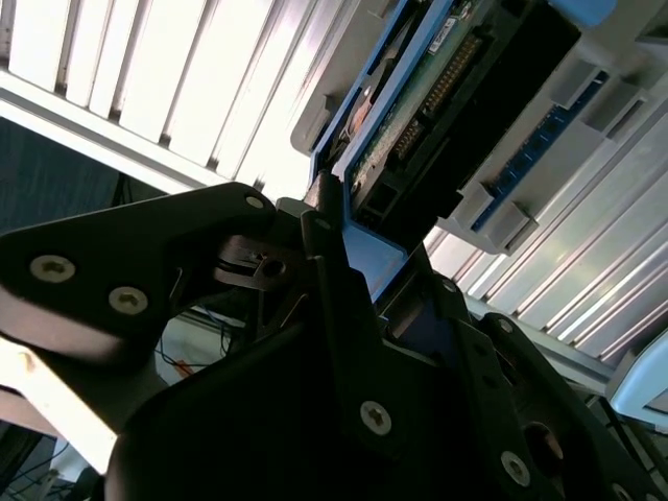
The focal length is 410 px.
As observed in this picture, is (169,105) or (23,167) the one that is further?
(23,167)

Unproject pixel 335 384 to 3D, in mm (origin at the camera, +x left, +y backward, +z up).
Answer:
(0, -67, -22)

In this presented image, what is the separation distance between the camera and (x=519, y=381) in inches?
4.24

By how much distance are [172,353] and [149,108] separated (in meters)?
1.237

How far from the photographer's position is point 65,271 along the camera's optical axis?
0.068m

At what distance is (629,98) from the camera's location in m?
0.272

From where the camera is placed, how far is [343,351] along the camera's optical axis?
0.075 meters

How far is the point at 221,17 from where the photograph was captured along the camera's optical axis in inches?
10.85

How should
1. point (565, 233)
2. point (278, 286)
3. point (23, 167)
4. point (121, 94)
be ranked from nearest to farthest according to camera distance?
point (278, 286) → point (121, 94) → point (565, 233) → point (23, 167)

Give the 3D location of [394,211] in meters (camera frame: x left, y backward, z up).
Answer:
(-0.019, -0.129, 0.011)

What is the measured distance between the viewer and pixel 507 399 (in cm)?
8.4

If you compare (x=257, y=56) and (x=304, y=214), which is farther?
(x=257, y=56)

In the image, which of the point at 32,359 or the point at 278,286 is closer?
the point at 32,359

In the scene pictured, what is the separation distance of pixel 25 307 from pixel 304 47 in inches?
10.59

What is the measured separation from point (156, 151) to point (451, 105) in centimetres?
27.6

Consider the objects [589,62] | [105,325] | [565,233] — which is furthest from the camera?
[565,233]

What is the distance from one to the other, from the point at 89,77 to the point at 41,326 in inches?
11.83

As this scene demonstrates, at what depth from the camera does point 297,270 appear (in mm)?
111

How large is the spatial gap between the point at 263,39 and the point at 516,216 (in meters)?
0.230

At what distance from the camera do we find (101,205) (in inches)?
49.39

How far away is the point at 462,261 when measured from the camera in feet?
1.227

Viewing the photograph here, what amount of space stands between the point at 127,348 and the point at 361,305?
0.046 meters

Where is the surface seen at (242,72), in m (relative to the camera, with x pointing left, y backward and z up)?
(0.064, -0.294, 0.125)
